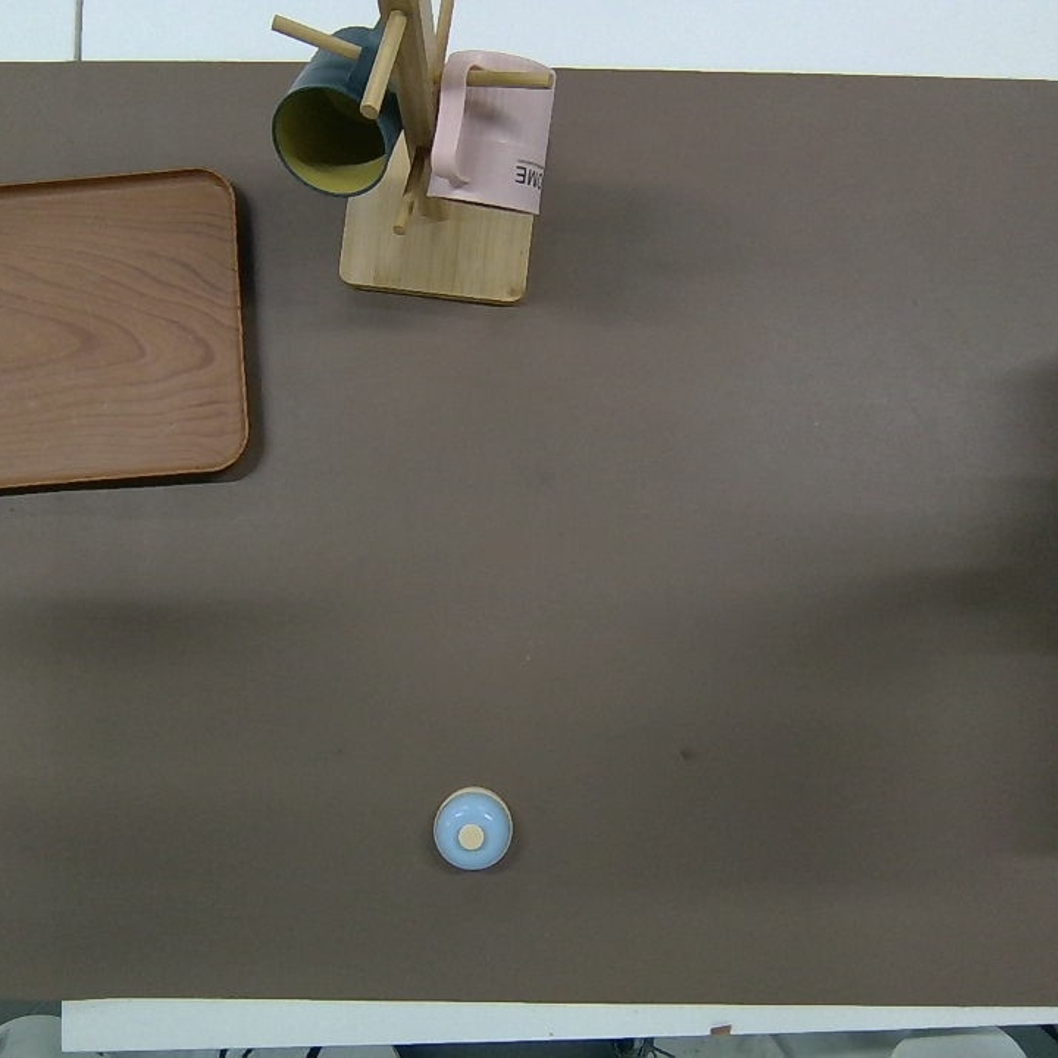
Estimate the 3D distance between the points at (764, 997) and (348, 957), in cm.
33.9
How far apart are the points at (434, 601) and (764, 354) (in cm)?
35.5
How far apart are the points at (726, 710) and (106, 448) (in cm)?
56.5
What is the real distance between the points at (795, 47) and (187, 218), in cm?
55.5
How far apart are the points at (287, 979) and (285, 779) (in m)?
0.159
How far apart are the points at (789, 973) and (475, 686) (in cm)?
34.4
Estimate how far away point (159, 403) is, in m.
0.850
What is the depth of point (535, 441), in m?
0.861
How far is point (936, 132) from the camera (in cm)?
88.6
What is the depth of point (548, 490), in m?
0.855
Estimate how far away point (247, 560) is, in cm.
84.8
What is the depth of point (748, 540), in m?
0.850
